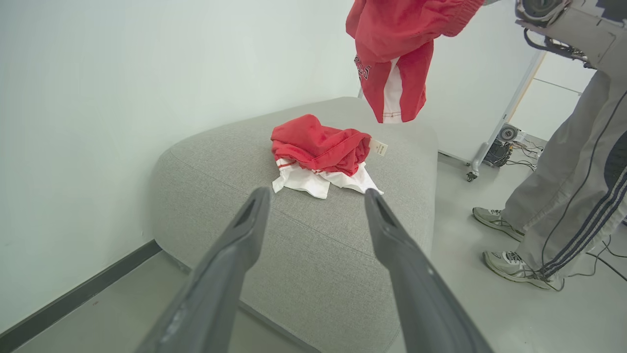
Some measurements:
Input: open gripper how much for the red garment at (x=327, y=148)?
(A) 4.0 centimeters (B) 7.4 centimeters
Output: (B)
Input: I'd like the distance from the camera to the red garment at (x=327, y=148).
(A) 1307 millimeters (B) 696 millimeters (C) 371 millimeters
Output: (C)
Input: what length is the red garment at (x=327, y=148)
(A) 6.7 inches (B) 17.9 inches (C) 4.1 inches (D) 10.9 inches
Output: (A)
